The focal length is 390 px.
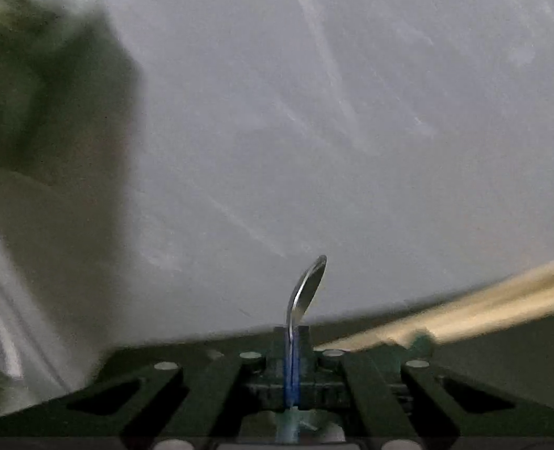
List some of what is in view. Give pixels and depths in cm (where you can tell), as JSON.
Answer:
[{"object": "chopsticks", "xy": [493, 304], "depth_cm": 28.1}, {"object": "spoon", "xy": [307, 293]}]

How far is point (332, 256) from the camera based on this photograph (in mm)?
337

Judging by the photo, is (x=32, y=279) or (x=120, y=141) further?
(x=32, y=279)

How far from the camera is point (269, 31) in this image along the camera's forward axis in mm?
258

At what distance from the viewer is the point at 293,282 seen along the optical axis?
14.00 inches

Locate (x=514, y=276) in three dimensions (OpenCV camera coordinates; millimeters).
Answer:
(217, 45, 304)

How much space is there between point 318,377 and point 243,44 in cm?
24.9

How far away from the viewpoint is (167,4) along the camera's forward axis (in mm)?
257

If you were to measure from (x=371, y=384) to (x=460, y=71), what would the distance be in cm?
25.3

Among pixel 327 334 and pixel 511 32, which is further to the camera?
pixel 327 334

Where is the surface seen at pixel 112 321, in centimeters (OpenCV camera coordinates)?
(-20.5, 11.7, 43.9)

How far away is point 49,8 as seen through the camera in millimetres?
204

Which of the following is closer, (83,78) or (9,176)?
(83,78)

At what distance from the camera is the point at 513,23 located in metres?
0.218

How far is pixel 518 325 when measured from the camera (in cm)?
25.1

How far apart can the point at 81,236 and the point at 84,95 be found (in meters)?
0.155

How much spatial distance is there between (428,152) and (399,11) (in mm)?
110

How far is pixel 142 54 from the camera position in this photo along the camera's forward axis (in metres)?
0.280
